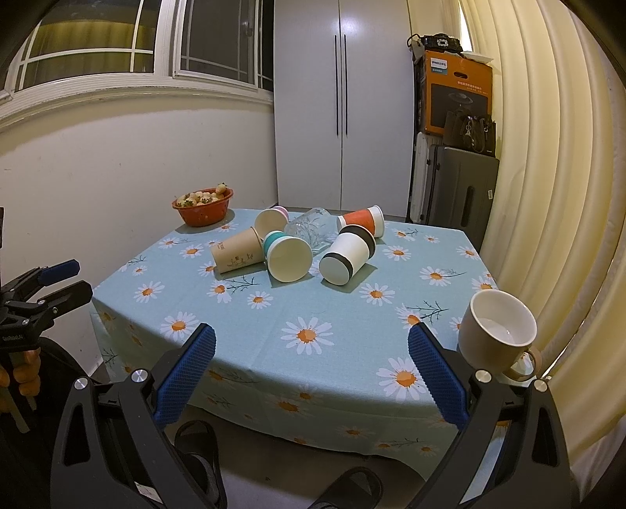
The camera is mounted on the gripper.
Give the pixel coordinates of a black-banded white cup.
(348, 257)
Locate a brown paper cup and estimate the distance from the camera (cm).
(237, 255), 40.2 centimetres
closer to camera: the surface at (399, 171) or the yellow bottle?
no yellow bottle in view
Give a pixel on a teal-banded cup, and its distance along the optical axis in cm.
(286, 255), 37.6 centimetres
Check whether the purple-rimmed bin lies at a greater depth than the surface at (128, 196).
not in frame
